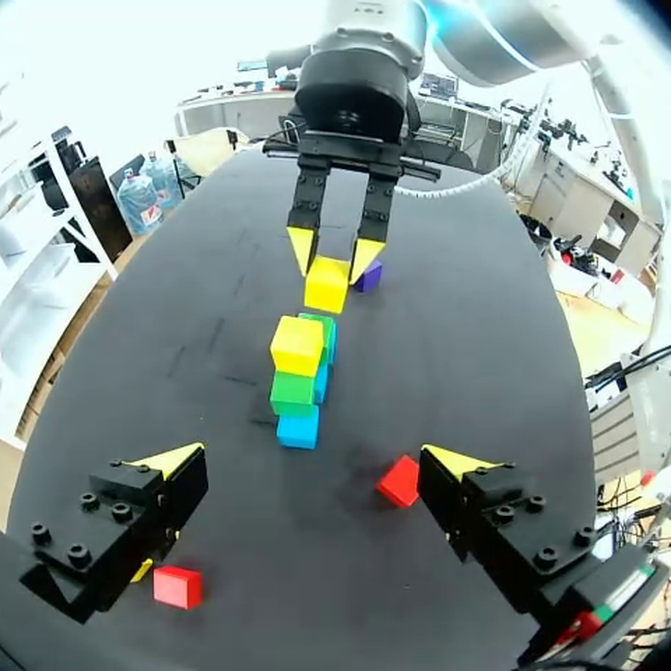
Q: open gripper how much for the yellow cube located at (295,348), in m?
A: Around 0.035 meters across.
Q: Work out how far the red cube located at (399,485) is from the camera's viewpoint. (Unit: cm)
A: That's 19.5 centimeters.
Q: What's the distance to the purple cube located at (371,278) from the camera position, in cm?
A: Maybe 33.4 centimeters.
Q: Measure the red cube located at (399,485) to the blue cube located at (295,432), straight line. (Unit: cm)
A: Close to 9.0 centimeters.
